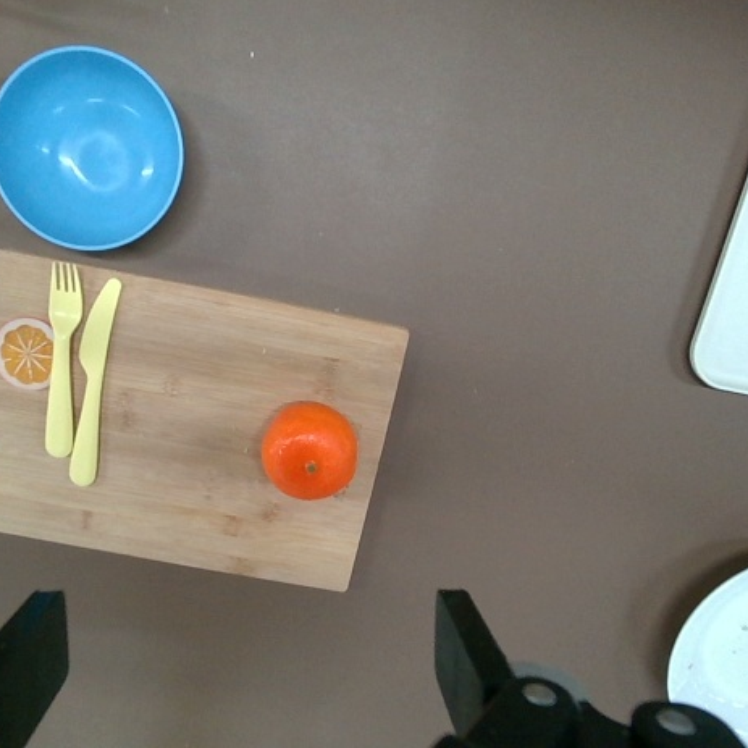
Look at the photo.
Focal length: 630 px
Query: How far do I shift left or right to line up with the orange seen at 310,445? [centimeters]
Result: right by 2.3 cm
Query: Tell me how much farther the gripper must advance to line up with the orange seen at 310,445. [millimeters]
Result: ~297 mm
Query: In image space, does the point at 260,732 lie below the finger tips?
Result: yes
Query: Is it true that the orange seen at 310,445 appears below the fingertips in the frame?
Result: no
